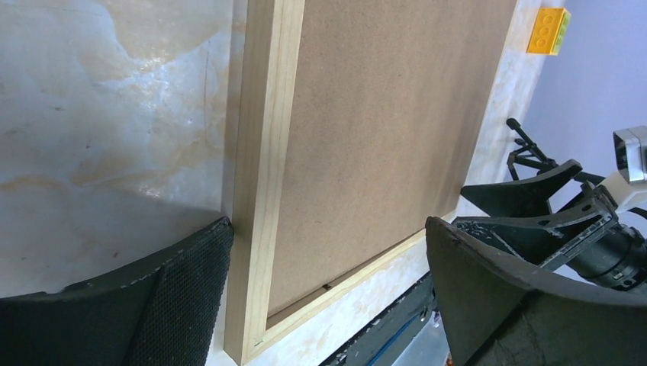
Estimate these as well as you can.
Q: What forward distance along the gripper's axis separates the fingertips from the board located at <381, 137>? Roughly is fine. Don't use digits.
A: nine centimetres
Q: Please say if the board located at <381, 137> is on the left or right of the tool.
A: right
